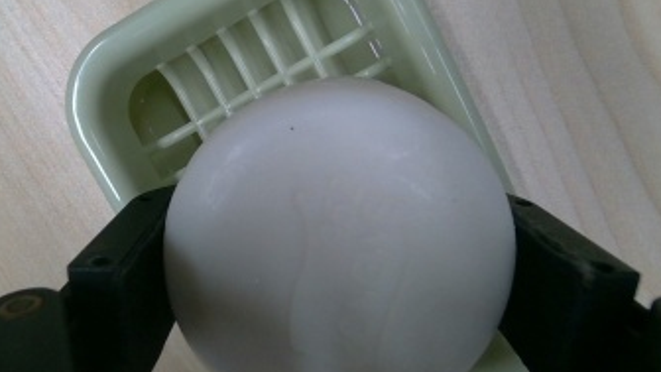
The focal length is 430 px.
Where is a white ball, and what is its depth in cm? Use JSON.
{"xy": [339, 241], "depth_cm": 6.7}
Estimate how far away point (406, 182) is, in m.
0.066
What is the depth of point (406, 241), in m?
0.067
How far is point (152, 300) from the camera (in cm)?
7.7
